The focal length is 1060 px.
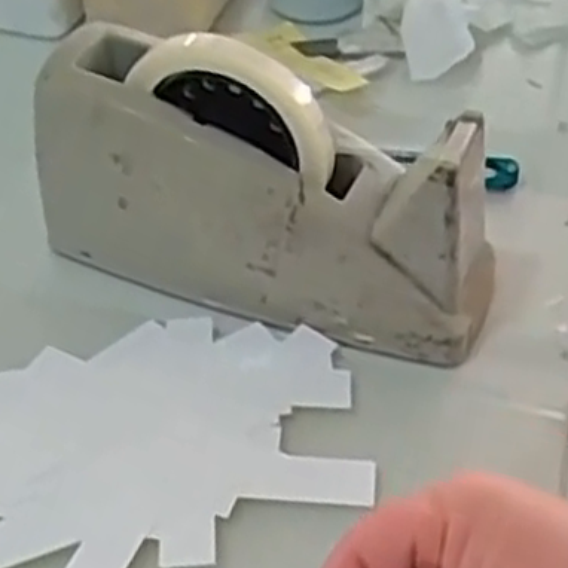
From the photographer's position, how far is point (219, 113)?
46.5cm

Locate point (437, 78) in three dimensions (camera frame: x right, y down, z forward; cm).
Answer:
(9.1, -12.2, 62.5)

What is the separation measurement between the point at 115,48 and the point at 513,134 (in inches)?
9.07

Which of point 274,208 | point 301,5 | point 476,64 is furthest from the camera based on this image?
point 301,5

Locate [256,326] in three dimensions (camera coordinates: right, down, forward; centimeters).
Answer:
(-1.3, 1.9, 49.0)

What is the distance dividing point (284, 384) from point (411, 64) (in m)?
0.255

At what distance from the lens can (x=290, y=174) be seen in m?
0.463

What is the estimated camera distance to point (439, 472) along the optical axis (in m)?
0.442

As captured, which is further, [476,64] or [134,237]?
[476,64]

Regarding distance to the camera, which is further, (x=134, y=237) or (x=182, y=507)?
(x=134, y=237)

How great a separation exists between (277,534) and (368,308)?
0.357 ft

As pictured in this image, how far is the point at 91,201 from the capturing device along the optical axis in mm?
499

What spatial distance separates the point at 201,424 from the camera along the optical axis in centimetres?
44.8

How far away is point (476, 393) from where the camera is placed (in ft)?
1.525

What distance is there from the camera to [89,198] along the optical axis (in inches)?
19.63

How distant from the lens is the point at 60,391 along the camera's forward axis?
0.470 meters

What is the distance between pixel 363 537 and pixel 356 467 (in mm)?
104

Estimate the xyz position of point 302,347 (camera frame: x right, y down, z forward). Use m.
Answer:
(0.008, 0.028, 0.482)

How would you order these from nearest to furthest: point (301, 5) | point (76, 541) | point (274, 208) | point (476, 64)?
point (76, 541)
point (274, 208)
point (476, 64)
point (301, 5)

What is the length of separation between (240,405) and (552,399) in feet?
0.443

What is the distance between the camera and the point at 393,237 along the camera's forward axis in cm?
45.7

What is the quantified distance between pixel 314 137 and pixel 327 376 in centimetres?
10.4

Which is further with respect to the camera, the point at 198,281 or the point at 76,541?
the point at 198,281
